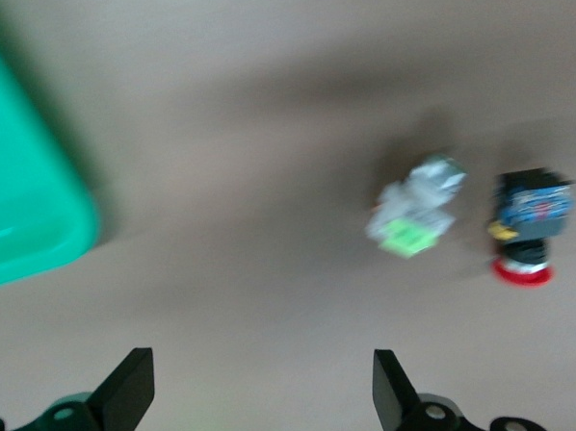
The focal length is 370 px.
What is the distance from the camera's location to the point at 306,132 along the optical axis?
238 mm

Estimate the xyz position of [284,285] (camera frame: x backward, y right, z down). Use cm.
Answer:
(-30.0, -0.3, 5.6)

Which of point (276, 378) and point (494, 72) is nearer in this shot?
point (494, 72)

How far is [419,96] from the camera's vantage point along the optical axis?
23.0 centimetres

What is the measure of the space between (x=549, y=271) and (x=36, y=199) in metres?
0.38

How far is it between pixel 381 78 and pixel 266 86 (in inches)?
2.73

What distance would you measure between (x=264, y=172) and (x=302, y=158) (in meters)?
0.03

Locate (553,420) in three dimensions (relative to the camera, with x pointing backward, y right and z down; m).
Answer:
(-0.411, 0.295, 0.228)

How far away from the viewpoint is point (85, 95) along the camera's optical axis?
0.22 m

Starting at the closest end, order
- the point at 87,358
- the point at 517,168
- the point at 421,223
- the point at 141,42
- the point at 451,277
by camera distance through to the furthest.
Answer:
the point at 141,42
the point at 421,223
the point at 517,168
the point at 451,277
the point at 87,358

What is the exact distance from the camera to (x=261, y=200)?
0.857 feet

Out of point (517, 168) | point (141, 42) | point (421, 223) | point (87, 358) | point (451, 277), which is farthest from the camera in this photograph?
point (87, 358)

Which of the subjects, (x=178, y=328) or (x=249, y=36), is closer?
(x=249, y=36)

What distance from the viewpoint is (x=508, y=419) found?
10.0 cm

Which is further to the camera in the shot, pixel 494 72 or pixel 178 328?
pixel 178 328

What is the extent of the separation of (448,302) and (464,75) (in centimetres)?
18.6

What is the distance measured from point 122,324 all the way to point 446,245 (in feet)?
0.89

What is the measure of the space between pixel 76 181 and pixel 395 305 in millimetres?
256

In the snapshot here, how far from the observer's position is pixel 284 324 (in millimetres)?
322

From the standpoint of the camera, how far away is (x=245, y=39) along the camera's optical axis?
21.0cm

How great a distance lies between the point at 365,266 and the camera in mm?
293

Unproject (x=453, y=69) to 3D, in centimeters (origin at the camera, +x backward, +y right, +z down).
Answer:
(-22.2, 9.9, -8.7)

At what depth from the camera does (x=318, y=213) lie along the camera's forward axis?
0.879 feet
